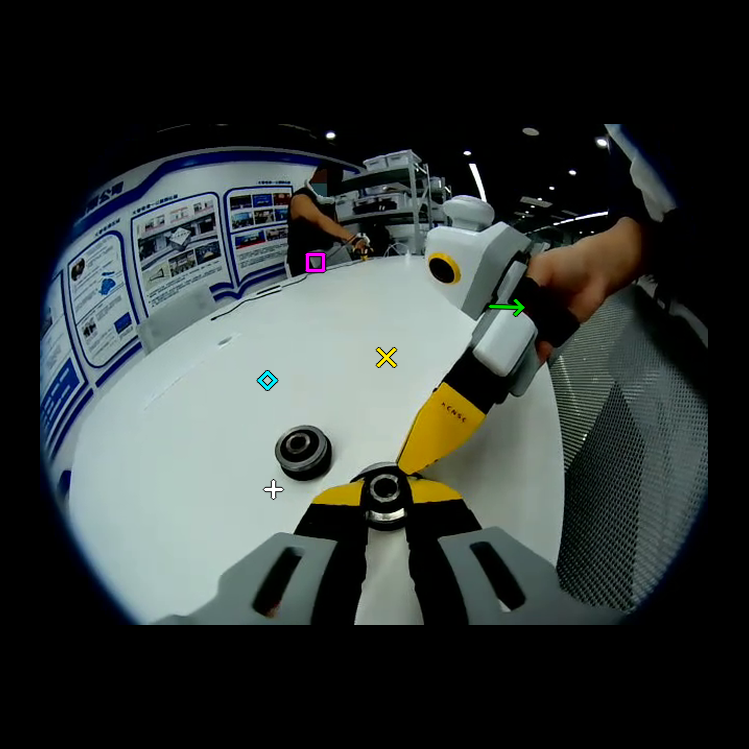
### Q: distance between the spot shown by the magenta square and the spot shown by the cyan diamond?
About 138.7 cm.

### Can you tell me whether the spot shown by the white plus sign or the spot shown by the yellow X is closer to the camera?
The spot shown by the white plus sign.

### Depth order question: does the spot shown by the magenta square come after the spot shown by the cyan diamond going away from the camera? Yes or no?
Yes.

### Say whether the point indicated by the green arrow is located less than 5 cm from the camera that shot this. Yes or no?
No.

